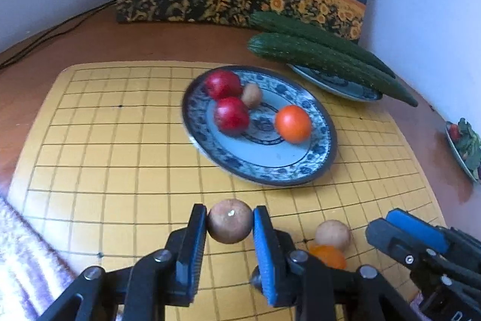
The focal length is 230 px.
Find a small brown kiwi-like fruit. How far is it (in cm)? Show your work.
Pixel: (251, 94)
Opposite edges: (244, 86), (258, 104)
Apparent size = √((258 − 244)² + (104 − 86)²) = 23 px
True size ≈ 2.2 cm
Distance = focal length × true size ÷ apparent size = 230 × 2.2 ÷ 23 = 22.0 cm
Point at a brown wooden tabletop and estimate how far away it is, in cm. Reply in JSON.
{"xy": [94, 42], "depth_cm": 26.9}
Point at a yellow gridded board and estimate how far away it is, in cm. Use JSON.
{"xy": [116, 159], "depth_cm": 16.5}
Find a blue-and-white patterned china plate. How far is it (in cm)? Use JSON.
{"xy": [324, 155], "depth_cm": 19.6}
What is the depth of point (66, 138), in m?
0.165
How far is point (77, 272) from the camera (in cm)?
10.9
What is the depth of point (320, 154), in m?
0.198
